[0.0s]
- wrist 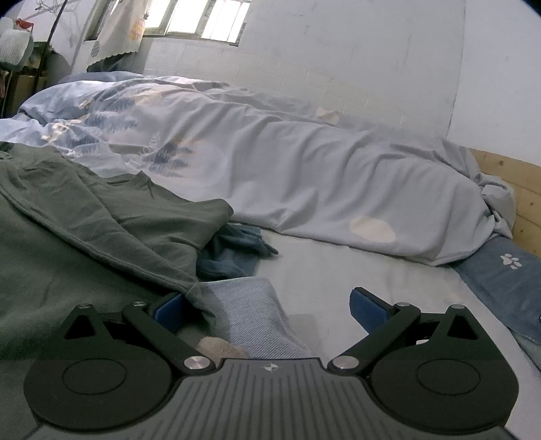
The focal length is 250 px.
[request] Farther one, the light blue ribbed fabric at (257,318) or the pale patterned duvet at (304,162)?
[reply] The pale patterned duvet
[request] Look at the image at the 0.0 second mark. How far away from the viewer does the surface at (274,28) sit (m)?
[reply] 0.885 m
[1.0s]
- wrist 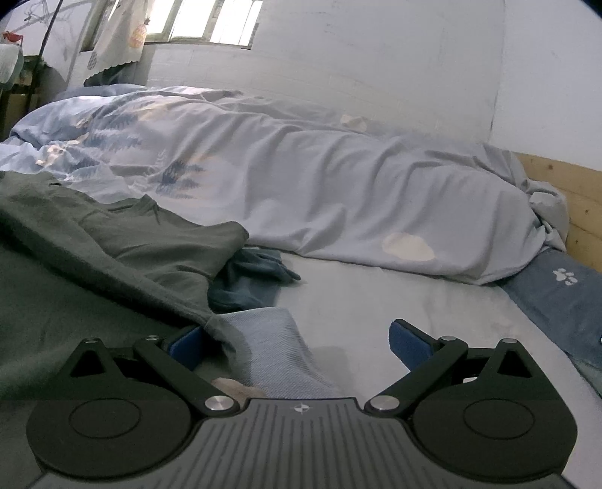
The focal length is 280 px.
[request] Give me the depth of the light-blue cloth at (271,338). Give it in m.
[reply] 0.140 m
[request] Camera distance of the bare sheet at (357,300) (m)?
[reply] 0.304 m
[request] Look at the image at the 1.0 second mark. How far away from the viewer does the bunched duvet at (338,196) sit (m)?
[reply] 0.545 m
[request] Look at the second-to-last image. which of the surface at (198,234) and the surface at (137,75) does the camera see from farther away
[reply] The surface at (137,75)
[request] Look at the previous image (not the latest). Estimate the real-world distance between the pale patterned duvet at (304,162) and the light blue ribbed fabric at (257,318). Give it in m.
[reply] 0.483 m
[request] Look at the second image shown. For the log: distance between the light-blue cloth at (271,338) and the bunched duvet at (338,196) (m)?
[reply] 0.445 m
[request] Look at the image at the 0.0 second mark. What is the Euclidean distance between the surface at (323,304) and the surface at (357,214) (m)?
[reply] 0.309 m
